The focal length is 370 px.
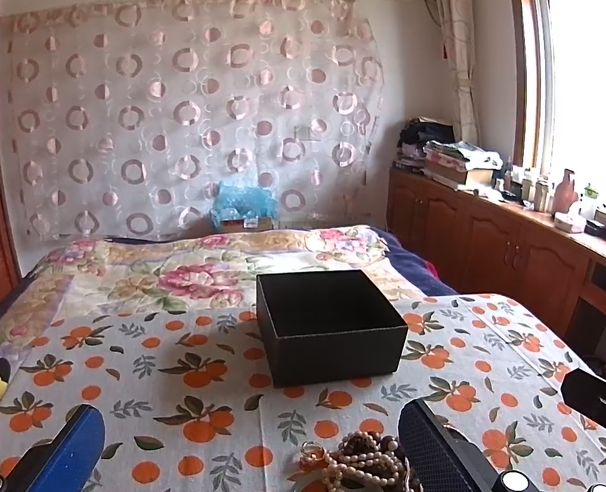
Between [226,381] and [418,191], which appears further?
[418,191]

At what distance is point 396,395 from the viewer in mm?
316

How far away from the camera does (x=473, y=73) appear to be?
1.954 meters

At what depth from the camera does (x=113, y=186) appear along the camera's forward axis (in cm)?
191.3

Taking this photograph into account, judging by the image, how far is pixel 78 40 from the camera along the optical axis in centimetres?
156.7

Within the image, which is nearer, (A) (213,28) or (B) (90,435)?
(B) (90,435)

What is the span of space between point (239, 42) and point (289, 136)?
0.654 meters

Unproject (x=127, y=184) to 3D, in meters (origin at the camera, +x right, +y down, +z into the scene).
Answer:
(-0.996, -0.384, 1.937)

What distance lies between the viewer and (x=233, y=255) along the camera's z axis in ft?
4.516

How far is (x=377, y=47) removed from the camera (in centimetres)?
210.0

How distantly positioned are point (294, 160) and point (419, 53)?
1183mm

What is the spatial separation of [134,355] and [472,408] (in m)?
0.348

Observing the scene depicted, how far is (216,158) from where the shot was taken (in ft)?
6.833

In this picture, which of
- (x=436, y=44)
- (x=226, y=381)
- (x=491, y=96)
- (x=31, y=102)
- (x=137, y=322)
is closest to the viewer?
(x=226, y=381)

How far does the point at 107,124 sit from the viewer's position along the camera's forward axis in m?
1.790

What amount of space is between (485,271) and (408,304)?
1.361 metres

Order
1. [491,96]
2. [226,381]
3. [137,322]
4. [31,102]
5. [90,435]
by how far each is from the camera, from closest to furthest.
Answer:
[90,435] → [226,381] → [137,322] → [31,102] → [491,96]

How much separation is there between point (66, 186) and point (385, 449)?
2.187 metres

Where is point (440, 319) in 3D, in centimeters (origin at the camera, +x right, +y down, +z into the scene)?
(18.2, 9.0, 45.0)

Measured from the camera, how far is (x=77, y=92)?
5.478 ft

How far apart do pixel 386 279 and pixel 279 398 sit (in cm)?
101.1

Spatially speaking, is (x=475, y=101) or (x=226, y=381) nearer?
(x=226, y=381)

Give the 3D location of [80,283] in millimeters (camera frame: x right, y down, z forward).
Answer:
(-727, 105, 1048)
